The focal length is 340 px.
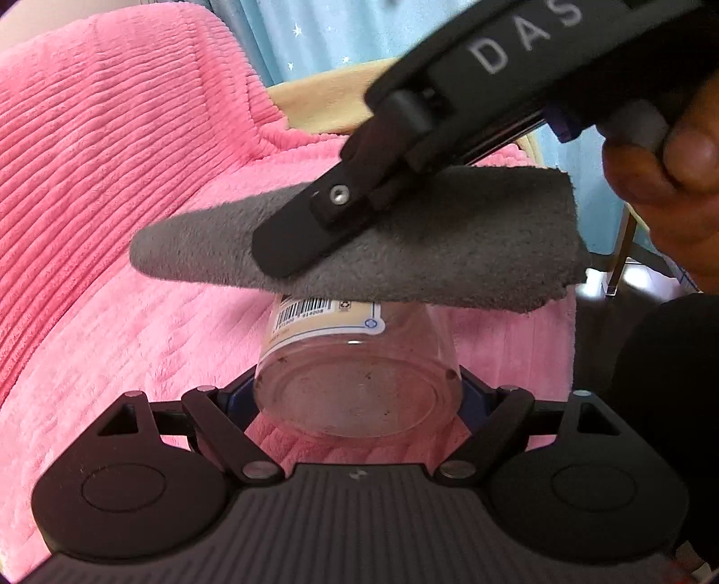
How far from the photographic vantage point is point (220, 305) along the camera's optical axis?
29.5 centimetres

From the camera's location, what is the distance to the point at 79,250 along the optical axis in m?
0.37

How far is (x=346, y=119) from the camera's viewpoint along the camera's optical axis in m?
0.54

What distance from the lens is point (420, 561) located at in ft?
0.13

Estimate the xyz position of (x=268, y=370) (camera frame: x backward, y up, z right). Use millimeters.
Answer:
(-111, -26, -30)

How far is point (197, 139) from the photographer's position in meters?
0.51

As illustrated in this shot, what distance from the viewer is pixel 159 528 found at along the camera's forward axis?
39 millimetres

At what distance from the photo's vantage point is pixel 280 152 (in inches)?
22.73

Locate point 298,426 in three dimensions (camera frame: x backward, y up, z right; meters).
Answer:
(-0.126, -0.053, -0.023)

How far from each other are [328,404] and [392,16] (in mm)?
681

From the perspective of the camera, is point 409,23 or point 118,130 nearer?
point 118,130

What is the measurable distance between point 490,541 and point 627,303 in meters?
0.85

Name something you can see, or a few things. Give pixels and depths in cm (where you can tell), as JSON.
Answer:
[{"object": "pink ribbed blanket", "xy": [112, 179], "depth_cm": 39.6}, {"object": "blue starred curtain", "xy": [323, 31], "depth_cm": 51.5}, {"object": "folded grey cloth", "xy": [404, 242]}, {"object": "clear plastic jar", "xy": [359, 382]}, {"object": "barcode label", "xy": [323, 314]}]

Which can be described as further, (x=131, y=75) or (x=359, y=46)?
(x=359, y=46)

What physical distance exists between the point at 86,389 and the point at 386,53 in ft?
2.34

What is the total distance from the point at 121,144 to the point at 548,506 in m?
0.59

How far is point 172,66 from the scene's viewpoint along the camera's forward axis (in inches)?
16.80

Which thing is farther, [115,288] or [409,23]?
[409,23]
